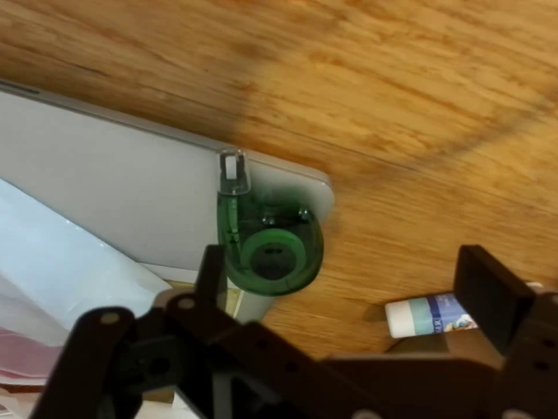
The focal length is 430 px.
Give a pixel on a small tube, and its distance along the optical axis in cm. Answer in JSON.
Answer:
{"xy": [428, 315], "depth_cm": 27.0}

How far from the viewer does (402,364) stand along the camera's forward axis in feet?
0.312

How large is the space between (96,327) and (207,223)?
11.9cm

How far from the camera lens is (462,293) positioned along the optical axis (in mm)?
157

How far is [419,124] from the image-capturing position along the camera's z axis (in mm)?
196

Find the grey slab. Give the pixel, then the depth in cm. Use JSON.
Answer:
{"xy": [120, 169], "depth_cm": 19.4}

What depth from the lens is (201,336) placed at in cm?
9.9

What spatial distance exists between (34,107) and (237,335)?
0.141m

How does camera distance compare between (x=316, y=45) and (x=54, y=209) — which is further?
(x=54, y=209)

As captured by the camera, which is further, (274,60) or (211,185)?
(211,185)

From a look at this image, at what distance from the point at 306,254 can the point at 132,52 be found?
0.374 feet

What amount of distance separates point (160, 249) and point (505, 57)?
0.184m

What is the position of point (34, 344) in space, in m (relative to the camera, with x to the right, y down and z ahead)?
(-0.129, 0.071, 0.219)

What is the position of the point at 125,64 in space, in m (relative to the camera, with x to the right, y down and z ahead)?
(-0.064, -0.060, 0.175)

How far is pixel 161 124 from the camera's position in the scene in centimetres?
19.0

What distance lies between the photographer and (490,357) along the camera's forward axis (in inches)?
11.44

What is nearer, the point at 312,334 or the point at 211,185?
the point at 211,185

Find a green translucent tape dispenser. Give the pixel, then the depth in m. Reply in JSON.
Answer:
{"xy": [274, 251], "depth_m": 0.195}

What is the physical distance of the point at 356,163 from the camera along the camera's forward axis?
210 millimetres

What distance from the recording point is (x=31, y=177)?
0.195 metres
